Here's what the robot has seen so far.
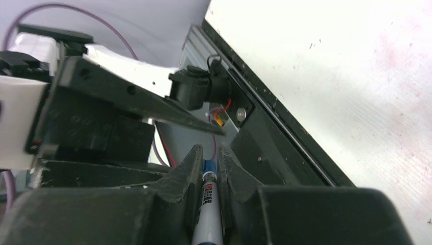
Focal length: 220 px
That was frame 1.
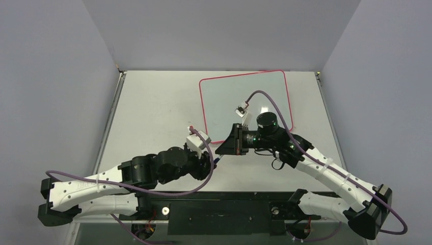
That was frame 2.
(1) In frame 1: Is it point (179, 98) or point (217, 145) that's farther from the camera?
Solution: Point (217, 145)
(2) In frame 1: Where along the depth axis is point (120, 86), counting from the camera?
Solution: Approx. 162 millimetres
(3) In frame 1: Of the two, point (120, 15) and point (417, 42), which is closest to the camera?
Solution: Point (417, 42)
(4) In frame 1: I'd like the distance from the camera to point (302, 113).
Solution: Approx. 379 millimetres
